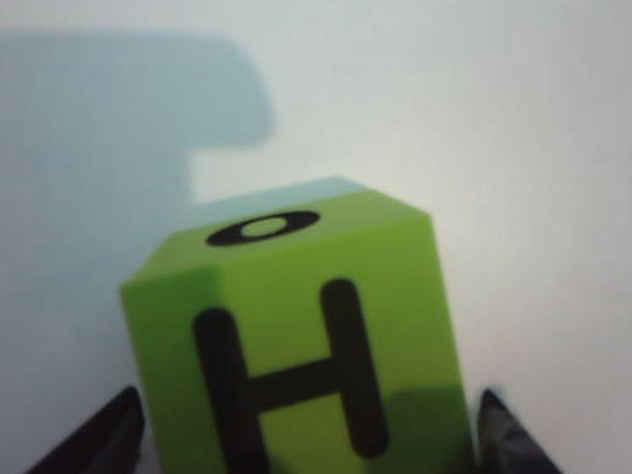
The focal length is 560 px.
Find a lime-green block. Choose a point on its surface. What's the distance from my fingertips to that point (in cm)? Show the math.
Where the fingertips would meet: at (308, 411), depth ≈ 9.5 cm
Lime-green block: at (293, 332), depth ≈ 8.9 cm
Ahead = object depth − fingertip depth = 8.9 − 9.5 = -0.6 cm
Right of the fingertips ≈ -0.2 cm
Down from the fingertips ≈ -1.5 cm
Total distance = √(ahead² + right² + down²) = √((-0.6)² + (-0.2)² + (-1.5)²) = 1.6 cm
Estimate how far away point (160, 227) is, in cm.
13.9
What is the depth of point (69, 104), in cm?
13.7
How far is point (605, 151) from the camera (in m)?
0.151
